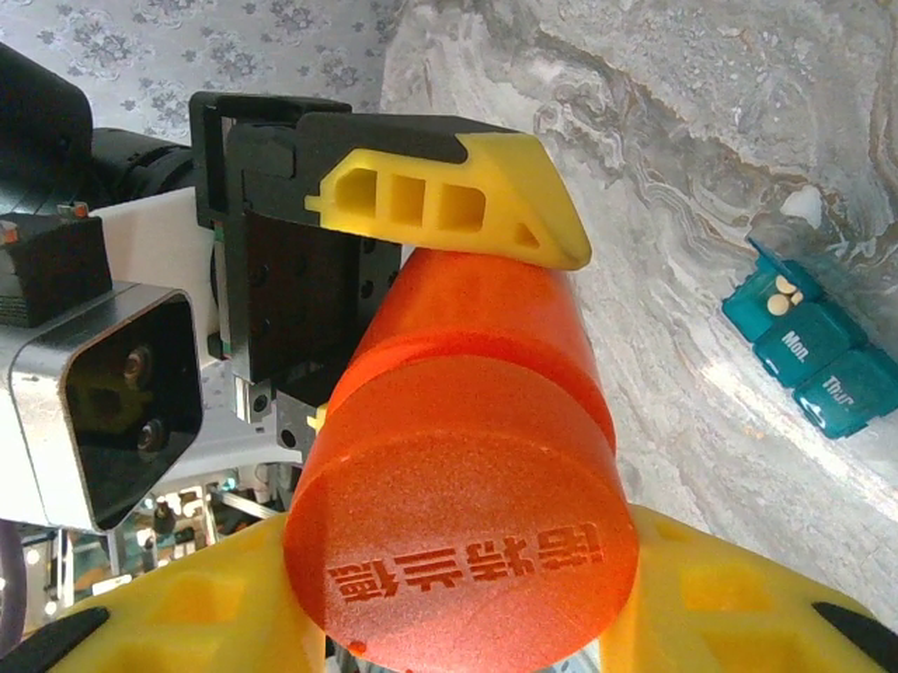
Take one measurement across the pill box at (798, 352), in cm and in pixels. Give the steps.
Physical size ≈ 4.4 cm
Opposite edges: (773, 376), (843, 310)
Size in the image = √((843 − 773)² + (376 − 310)²) = 96 px
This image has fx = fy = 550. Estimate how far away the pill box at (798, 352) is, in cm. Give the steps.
Depth = focal length × physical size ÷ size in the image = 550 × 4.4 ÷ 96 = 25.2 cm
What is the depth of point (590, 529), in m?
0.074
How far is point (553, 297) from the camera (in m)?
0.113
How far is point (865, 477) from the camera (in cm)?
26.6
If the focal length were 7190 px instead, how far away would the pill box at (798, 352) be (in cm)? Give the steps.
Depth = focal length × physical size ÷ size in the image = 7190 × 4.4 ÷ 96 = 329.5 cm
